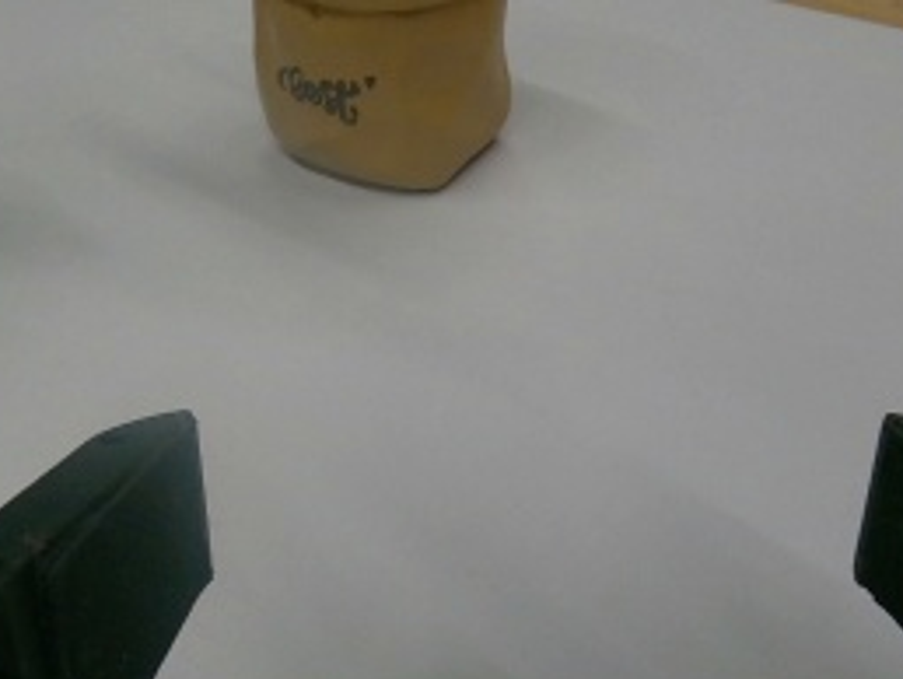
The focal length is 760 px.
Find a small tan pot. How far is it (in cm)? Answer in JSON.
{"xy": [386, 82], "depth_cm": 22.2}
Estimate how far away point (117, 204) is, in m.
0.25
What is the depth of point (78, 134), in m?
0.29
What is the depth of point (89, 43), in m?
0.34
